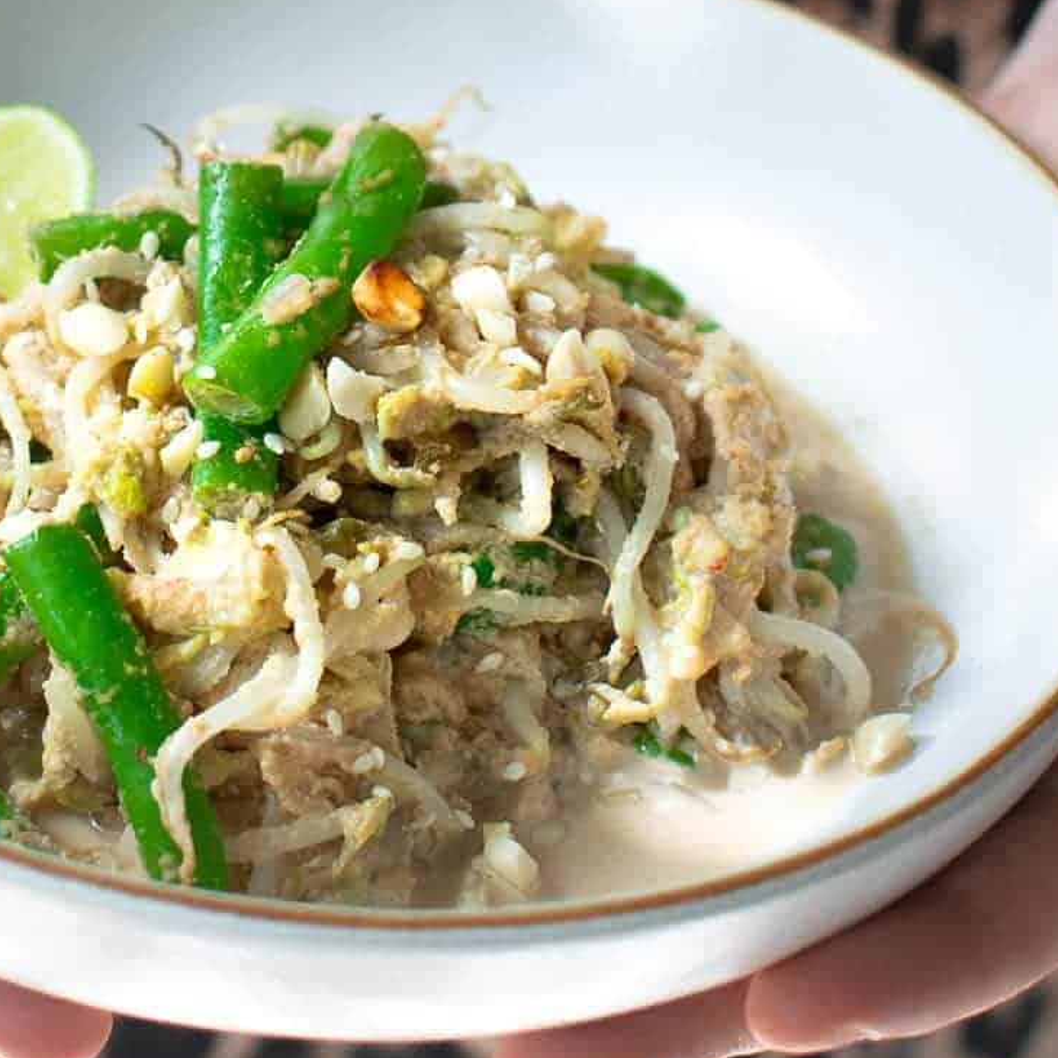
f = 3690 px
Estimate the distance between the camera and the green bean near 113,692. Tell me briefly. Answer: 436 millimetres, roughly.
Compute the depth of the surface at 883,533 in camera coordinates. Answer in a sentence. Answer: It's roughly 484 millimetres from the lens.
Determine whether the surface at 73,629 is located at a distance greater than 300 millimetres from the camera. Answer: Yes
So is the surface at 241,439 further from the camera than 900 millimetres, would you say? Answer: No
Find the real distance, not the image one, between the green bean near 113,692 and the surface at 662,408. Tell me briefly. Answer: About 85 millimetres, straight-line.
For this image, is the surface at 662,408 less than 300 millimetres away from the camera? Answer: No
